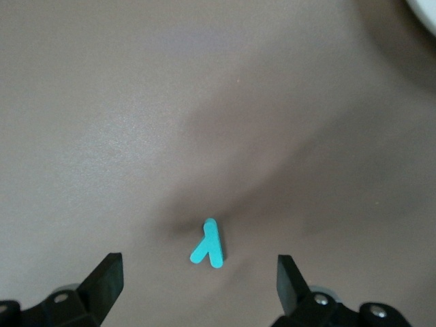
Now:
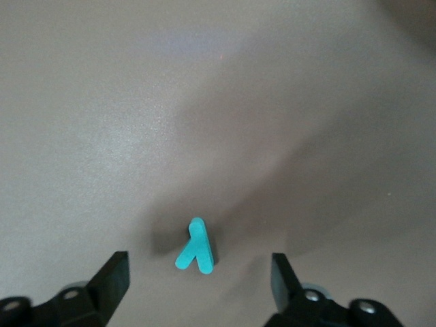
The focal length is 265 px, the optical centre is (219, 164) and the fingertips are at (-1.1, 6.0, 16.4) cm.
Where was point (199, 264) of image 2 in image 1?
[211, 259]
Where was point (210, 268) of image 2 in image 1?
[220, 262]
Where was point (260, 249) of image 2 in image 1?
[265, 245]
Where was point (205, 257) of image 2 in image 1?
[216, 253]
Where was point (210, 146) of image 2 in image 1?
[216, 149]
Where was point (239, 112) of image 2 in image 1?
[244, 117]
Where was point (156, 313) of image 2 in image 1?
[169, 303]
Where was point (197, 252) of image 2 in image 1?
[209, 248]
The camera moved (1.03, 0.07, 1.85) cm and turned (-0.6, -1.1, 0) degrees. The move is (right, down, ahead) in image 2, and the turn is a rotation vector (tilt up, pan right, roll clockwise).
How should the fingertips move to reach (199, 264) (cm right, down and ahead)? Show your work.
Same point in image 1: (211, 259)
Lens distortion: small
Corrected for the turn = (211, 259) rotated by (0.6, 1.1, 0) degrees = (216, 256)
Disparity in x = 216 - 199 = 17 px
Pixels from centre = 216 - 219 = -3 px
Depth = (focal length · move right - pixels from centre · move ahead) / disparity = (265 · 1.03 - (-3) · 1.85) / 17 = (272.95 - (-5.55)) / 17 = 278.5 / 17 = 16.4 cm
Right of the camera = (x - centre x) · depth / focal length = (199 - 219) · 16.4 / 265 = -1.2 cm
Down from the camera = (y - centre y) · depth / focal length = (264 - 164) · 16.4 / 265 = 6.2 cm
Offset = (right, down, depth) - fingertips = (-1.2, 6.2, 16.4) - (-1.1, 6.0, 16.4) = (-0.1, 0.2, 0.0) cm
Between the fingers? yes
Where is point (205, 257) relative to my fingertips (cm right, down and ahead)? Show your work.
Same point in image 1: (216, 253)
Lens distortion: small
Corrected for the turn = (216, 253) rotated by (0.6, 1.1, 0) degrees = (221, 250)
Disparity in x = 221 - 205 = 16 px
Pixels from centre = 221 - 219 = 2 px
Depth = (focal length · move right - pixels from centre · move ahead) / disparity = (265 · 1.03 - 2 · 1.85) / 16 = (272.95 - 3.7) / 16 = 269.25 / 16 = 16.8 cm
Right of the camera = (x - centre x) · depth / focal length = (205 - 219) · 16.8 / 265 = -0.9 cm
Down from the camera = (y - centre y) · depth / focal length = (257 - 164) · 16.8 / 265 = 5.9 cm
Offset = (right, down, depth) - fingertips = (-0.9, 5.9, 16.8) - (-1.1, 6.0, 16.4) = (0.2, -0.1, 0.4) cm
Between the fingers? yes
